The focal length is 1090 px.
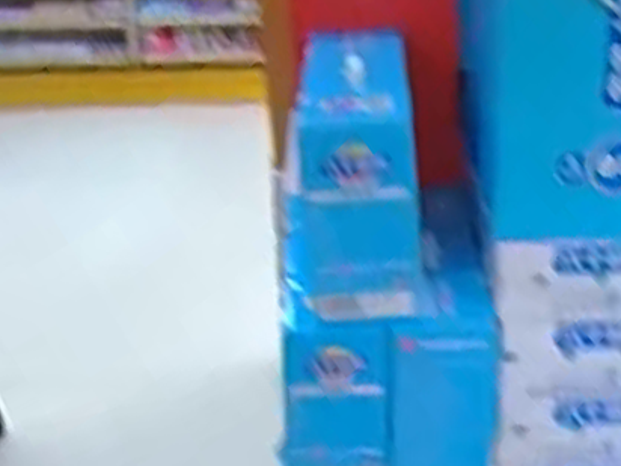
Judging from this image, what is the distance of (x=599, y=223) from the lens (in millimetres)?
1194

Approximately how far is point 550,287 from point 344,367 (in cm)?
25.2

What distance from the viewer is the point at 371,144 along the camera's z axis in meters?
1.185

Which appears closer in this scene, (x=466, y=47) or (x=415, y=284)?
(x=415, y=284)

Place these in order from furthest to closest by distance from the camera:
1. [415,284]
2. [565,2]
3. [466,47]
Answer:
[466,47] → [415,284] → [565,2]

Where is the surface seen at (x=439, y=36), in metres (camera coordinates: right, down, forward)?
(0.173, -0.263, 1.444)

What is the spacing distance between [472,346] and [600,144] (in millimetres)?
270

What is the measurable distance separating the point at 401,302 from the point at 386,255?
62mm

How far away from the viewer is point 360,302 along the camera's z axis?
1207 millimetres

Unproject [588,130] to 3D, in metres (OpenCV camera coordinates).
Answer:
(0.295, -0.109, 1.141)

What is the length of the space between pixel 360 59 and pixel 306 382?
14.95 inches

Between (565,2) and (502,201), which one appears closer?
(565,2)

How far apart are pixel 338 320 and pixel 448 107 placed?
0.384m

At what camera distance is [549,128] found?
45.57 inches

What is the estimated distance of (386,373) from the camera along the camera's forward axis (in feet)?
4.054

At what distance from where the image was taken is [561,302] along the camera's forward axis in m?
1.244

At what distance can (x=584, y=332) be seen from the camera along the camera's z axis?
1261 millimetres

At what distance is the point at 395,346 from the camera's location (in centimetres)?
120.6

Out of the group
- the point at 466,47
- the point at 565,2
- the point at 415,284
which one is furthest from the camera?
the point at 466,47

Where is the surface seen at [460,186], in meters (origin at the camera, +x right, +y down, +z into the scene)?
(0.191, -0.059, 1.379)

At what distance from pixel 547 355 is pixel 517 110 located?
0.296m

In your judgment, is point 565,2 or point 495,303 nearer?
point 565,2

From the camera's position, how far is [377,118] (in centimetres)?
118.9
